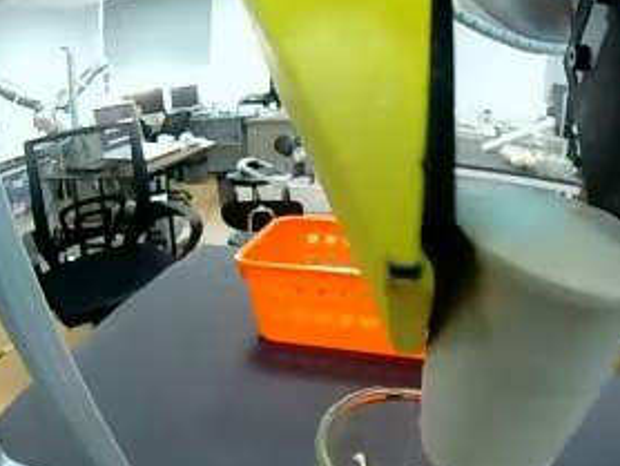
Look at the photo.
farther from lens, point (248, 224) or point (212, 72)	Point (212, 72)
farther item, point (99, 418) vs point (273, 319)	Point (273, 319)
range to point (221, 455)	0.3 m
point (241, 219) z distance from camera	1.8 m
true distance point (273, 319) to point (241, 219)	1.4 m
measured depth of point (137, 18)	5.4 m
